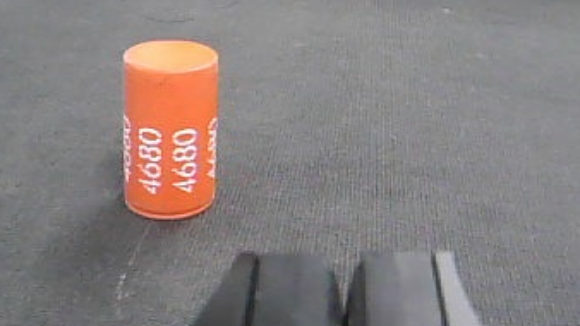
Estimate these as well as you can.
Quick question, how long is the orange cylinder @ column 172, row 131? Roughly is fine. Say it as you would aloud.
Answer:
nine centimetres
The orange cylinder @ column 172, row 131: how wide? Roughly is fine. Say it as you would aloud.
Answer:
four centimetres
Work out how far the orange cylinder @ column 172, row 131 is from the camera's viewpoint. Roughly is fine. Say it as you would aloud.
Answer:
forty centimetres
